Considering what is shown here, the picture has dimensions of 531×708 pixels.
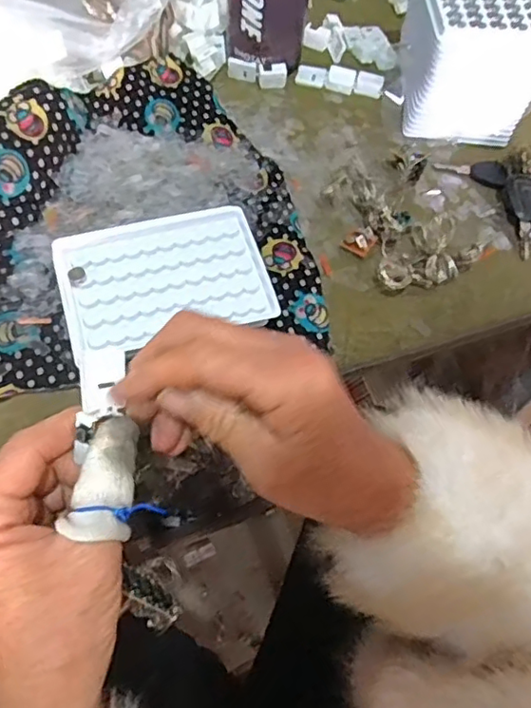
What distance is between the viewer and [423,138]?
0.52 metres

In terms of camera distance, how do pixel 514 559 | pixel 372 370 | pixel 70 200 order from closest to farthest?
pixel 514 559 < pixel 372 370 < pixel 70 200

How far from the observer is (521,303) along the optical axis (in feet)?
1.47

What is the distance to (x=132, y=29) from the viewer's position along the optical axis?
1.542 ft

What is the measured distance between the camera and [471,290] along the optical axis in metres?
0.44

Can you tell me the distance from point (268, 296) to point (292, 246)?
76 mm

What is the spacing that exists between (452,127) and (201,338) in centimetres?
37.0

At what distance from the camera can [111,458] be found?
0.25 m

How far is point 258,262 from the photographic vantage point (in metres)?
0.40

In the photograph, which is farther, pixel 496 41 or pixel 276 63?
pixel 276 63

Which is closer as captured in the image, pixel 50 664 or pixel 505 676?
pixel 50 664

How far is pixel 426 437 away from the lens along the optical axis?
284mm

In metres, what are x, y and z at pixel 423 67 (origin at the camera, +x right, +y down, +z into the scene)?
(0.130, -0.236, 0.488)

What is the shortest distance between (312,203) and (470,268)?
134 millimetres

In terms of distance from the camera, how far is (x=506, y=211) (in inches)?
19.07

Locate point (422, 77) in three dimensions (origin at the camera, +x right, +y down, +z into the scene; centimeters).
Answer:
(13.0, -22.9, 49.0)

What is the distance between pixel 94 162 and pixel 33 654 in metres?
0.37

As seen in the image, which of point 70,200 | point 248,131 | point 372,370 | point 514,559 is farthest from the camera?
point 248,131

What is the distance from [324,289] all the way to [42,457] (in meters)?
0.25

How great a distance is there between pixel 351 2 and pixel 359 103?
6.52 inches

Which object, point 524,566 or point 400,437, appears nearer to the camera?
point 524,566

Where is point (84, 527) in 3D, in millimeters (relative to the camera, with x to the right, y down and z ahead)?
(-72, 69, 230)

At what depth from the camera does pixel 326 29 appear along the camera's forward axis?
0.58 metres
